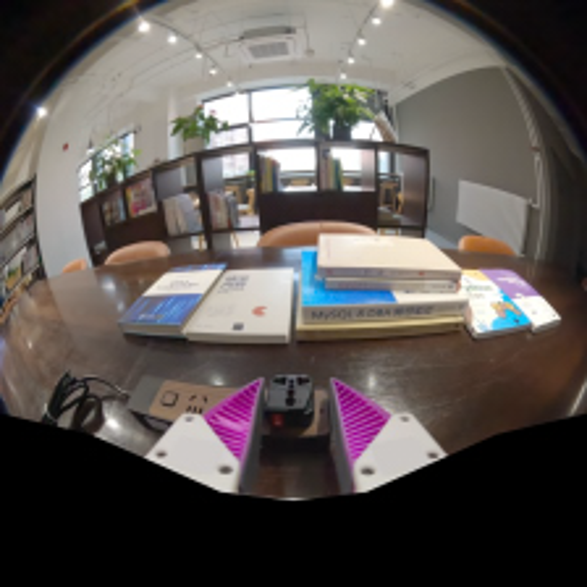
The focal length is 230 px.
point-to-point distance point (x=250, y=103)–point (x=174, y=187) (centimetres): 497
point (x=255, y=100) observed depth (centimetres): 440
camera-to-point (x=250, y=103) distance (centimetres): 443
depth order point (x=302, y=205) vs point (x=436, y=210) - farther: point (x=436, y=210)
